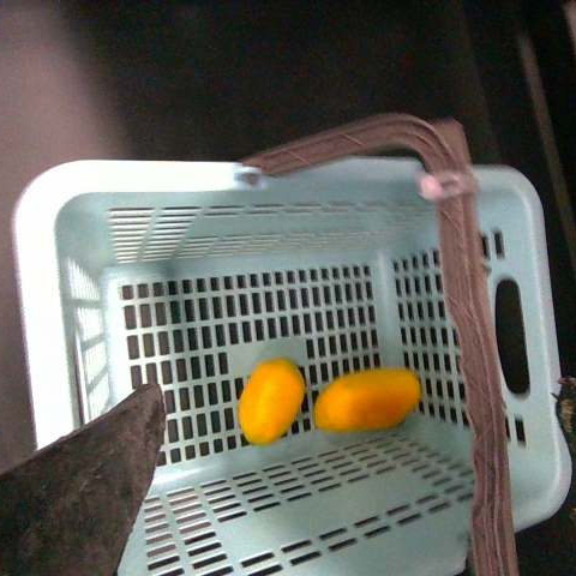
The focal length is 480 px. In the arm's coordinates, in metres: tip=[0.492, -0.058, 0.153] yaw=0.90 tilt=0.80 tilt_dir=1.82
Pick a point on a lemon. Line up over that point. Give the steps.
Lemon: pixel (274, 393)
Where the gripper would land: (101, 342)
Error right in the image: about 0.150 m
Error up in the image: about -0.044 m
Image right, in the arm's axes = (cos(yaw), sin(yaw)) = (cos(0.90), sin(0.90)) = (0.622, 0.783)
Image up, in the arm's axes = (-sin(yaw), cos(yaw)) = (-0.783, 0.622)
Move = error right * image right + error up * image up = 0.150 * (0.622, 0.783) + (-0.044) * (-0.783, 0.622) = (0.128, 0.090) m
Target = tip + move = (0.492, -0.058) + (0.128, 0.090) = (0.620, 0.032) m
Distance to move = sqrt(0.128^2 + 0.090^2) = 0.156 m
Lined up before the move (within 0.02 m)? 0.156 >= 0.02, so no
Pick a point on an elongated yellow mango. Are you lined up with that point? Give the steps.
Elongated yellow mango: pixel (375, 399)
Where the gripper would land: (101, 342)
Error right in the image: about 0.259 m
Error up in the image: about -0.054 m
Image right, in the arm's axes = (cos(yaw), sin(yaw)) = (cos(0.90), sin(0.90)) = (0.622, 0.783)
Image up, in the arm's axes = (-sin(yaw), cos(yaw)) = (-0.783, 0.622)
Move = error right * image right + error up * image up = 0.259 * (0.622, 0.783) + (-0.054) * (-0.783, 0.622) = (0.203, 0.169) m
Target = tip + move = (0.492, -0.058) + (0.203, 0.169) = (0.695, 0.111) m
Distance to move = sqrt(0.203^2 + 0.169^2) = 0.264 m
Lined up (within 0.02 m)? 0.264 >= 0.02, so no
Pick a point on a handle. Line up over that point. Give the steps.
Handle: pixel (438, 144)
Where the gripper would land: (101, 342)
Error right in the image: about 0.107 m
Error up in the image: about 0.103 m
Image right, in the arm's axes = (cos(yaw), sin(yaw)) = (cos(0.90), sin(0.90)) = (0.622, 0.783)
Image up, in the arm's axes = (-sin(yaw), cos(yaw)) = (-0.783, 0.622)
Move = error right * image right + error up * image up = 0.107 * (0.622, 0.783) + 0.103 * (-0.783, 0.622) = (-0.014, 0.148) m
Target = tip + move = (0.492, -0.058) + (-0.014, 0.148) = (0.478, 0.090) m
Distance to move = sqrt((-0.014)^2 + 0.148^2) = 0.149 m
Lined up before the move (within 0.02 m)? 0.149 >= 0.02, so no
